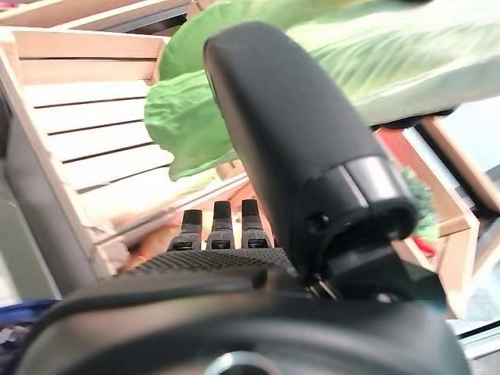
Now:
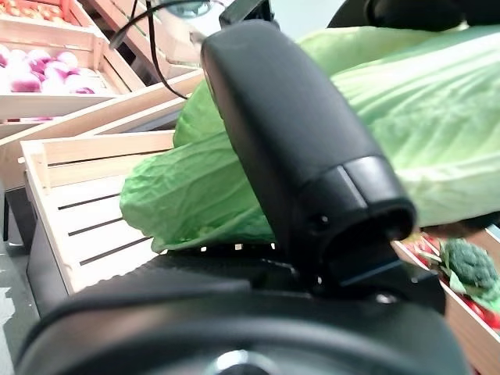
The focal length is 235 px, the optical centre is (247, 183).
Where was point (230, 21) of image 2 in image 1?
out of view
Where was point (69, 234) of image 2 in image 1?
[48, 134]
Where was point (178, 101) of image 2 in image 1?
[162, 1]
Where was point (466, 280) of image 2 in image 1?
hidden
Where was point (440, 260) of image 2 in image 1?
hidden
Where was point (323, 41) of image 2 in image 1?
out of view
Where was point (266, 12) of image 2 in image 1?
out of view
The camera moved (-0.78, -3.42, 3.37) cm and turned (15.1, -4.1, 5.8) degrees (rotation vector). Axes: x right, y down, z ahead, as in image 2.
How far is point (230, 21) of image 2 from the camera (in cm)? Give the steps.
Same point in image 1: out of view, so can't triangulate
Estimated depth ≈ 19.8 cm
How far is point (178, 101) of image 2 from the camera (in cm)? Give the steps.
Same point in image 1: (162, 1)
Lens distortion: small
With the camera's turn undone = (162, 1) rotated by (-15.1, 4.1, -5.8) degrees = (179, 94)
Parallax in y = 94 - 101 = -7 px, too small to triangulate
Estimated depth ≈ 66.6 cm
